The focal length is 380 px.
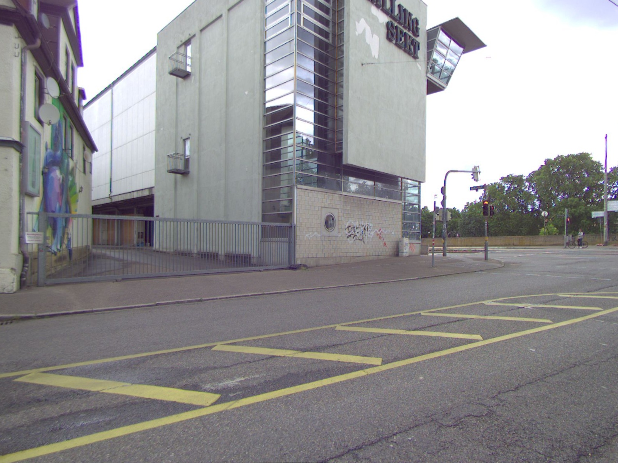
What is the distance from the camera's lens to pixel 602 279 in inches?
454

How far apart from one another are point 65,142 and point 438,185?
2220 cm

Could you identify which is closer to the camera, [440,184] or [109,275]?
[109,275]

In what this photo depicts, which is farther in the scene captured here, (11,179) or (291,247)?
(291,247)

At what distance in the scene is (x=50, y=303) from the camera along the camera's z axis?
26.0 ft

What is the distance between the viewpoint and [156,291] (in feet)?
31.5

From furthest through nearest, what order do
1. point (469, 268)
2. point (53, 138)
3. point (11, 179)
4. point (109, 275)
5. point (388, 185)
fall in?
point (388, 185), point (469, 268), point (53, 138), point (109, 275), point (11, 179)

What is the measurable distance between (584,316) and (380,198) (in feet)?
53.6

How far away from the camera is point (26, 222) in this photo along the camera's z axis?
10682 millimetres

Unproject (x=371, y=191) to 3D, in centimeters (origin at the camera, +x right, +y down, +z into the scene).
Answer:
(362, -225, 2218)

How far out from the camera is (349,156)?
1889 cm

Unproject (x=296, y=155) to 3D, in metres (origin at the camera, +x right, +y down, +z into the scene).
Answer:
(-0.59, -3.41, 17.81)

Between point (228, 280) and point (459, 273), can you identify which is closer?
point (228, 280)

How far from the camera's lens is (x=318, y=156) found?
20.1m

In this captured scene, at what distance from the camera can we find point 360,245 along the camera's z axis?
21391 millimetres

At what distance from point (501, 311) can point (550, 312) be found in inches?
35.1

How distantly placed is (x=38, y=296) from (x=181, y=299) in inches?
125

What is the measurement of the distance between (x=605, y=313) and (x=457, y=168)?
2271cm

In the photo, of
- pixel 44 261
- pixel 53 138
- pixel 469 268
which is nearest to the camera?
pixel 44 261

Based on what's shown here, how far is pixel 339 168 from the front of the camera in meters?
20.1

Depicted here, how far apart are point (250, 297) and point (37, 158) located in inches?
337

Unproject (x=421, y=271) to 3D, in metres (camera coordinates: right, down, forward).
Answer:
(4.45, 1.52, 15.19)

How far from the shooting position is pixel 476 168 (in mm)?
31149
